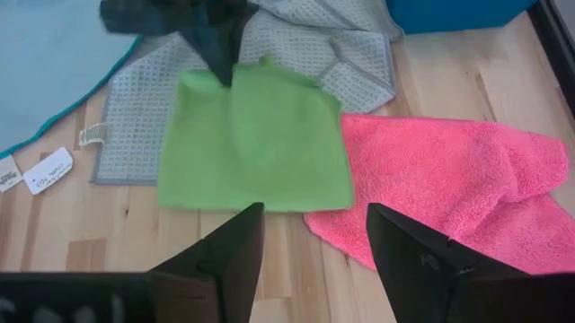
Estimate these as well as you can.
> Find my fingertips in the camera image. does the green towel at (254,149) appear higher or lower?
Higher
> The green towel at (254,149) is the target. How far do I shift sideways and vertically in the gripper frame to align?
Left: 4.6 cm / down: 3.6 cm
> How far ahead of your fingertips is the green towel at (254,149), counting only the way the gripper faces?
Approximately 19.0 cm
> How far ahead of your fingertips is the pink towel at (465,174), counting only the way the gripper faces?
Approximately 19.3 cm
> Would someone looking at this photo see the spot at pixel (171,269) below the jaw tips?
Yes
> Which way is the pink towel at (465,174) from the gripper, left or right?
Right
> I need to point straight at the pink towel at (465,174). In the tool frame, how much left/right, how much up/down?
Right: 17.9 cm / down: 6.5 cm
